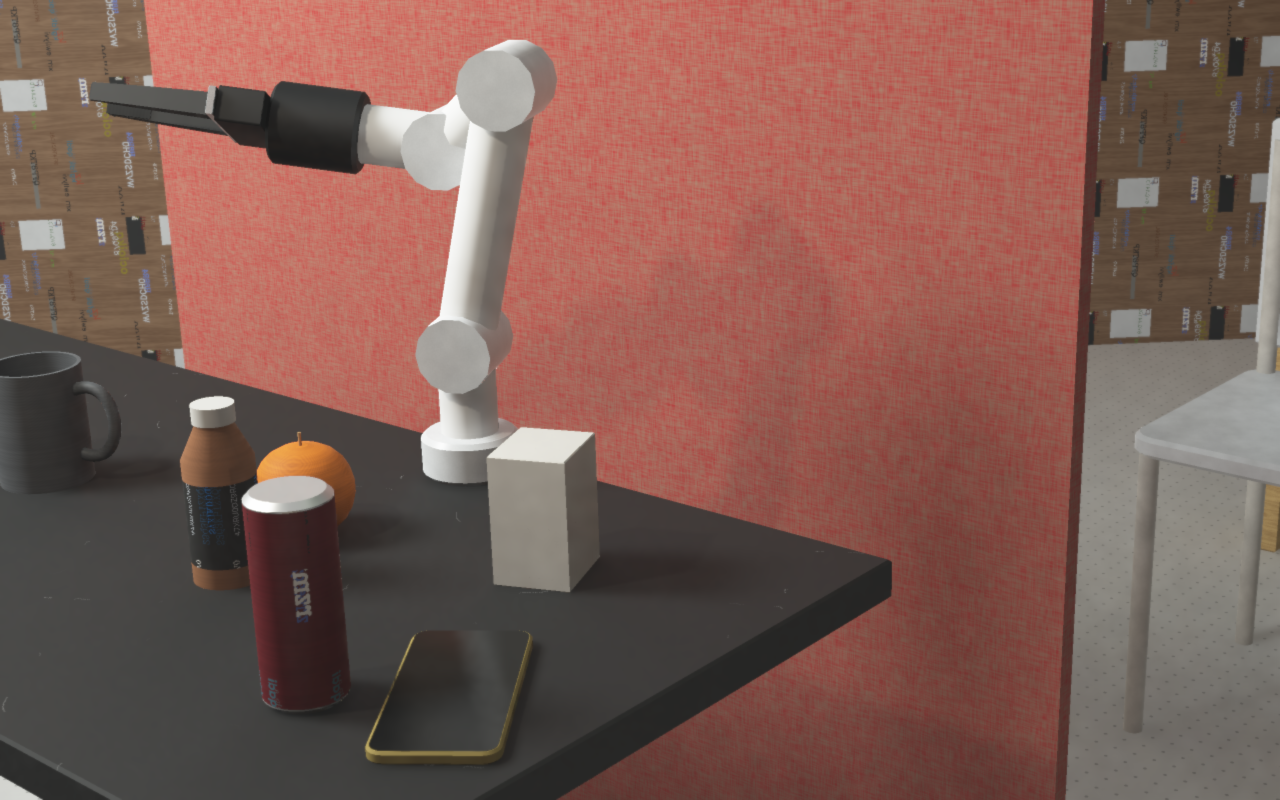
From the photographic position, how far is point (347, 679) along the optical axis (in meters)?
1.07

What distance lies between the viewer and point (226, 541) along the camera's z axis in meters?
1.22

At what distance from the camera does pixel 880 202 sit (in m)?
1.48

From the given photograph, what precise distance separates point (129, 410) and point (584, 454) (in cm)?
59.6

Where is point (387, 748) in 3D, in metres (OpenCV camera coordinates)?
(-0.141, 0.195, 0.996)

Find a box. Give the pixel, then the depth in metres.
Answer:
[543, 509], 1.199 metres

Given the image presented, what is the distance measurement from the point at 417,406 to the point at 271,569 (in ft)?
3.00

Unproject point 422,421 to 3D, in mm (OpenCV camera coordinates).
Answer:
(-236, 23, 1934)

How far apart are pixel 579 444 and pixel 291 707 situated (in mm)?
279

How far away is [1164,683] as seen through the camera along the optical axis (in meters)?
2.77

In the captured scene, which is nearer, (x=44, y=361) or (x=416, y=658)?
(x=416, y=658)

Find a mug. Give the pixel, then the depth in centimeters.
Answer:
[49,423], 141.7 centimeters

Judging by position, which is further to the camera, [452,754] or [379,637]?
[379,637]

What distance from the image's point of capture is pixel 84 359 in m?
1.80

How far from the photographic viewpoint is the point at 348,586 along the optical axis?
4.051 feet

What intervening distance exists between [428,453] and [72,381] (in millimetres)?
291

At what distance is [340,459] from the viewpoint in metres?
1.31

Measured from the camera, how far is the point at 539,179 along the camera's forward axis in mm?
1729

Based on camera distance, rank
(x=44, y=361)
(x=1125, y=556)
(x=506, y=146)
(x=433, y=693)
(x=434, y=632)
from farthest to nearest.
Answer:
(x=1125, y=556)
(x=44, y=361)
(x=506, y=146)
(x=434, y=632)
(x=433, y=693)
